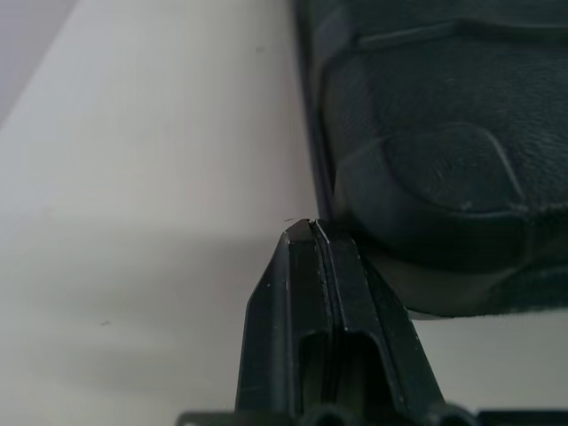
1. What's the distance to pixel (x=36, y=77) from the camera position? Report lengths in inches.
6.8 inches
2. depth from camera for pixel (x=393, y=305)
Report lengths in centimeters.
6.6 centimeters
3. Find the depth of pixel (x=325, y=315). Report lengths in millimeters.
61 millimeters
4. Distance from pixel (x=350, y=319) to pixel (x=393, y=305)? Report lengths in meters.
0.011 meters
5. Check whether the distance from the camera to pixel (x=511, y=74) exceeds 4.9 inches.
no
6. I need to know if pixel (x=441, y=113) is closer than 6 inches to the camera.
yes
